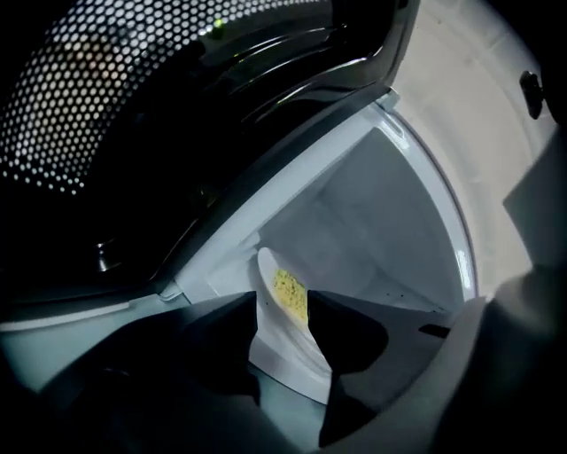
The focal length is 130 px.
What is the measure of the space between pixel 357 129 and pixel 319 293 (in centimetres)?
11.7

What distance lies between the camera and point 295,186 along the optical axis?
8.1 cm

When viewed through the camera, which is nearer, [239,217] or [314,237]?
[239,217]

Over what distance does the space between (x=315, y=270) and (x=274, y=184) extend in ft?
1.091

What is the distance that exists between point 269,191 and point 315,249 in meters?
0.306

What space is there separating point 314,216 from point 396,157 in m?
0.270

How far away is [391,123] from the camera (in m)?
0.072

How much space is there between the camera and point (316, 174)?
0.082 metres

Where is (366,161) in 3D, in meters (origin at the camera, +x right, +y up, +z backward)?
(0.080, 0.063, -0.110)

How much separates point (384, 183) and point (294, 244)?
10.74 inches

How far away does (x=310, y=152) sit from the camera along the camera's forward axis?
7.4cm

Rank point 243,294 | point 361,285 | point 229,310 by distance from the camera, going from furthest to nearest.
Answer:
point 361,285 > point 243,294 > point 229,310

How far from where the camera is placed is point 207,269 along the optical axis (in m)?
0.091

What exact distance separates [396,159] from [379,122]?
0.031 m

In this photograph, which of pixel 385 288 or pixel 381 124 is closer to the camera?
pixel 381 124

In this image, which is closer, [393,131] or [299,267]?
[393,131]

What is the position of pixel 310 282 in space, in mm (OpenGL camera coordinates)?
(76, -156, -357)

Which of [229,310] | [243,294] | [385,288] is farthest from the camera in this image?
[385,288]

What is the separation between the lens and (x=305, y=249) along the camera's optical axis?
35.9 centimetres

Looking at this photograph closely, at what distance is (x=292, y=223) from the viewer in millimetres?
354

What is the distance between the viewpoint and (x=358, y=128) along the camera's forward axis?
0.245ft

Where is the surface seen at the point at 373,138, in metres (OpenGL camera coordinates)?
(0.071, 0.070, -0.083)

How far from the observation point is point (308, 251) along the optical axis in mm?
359
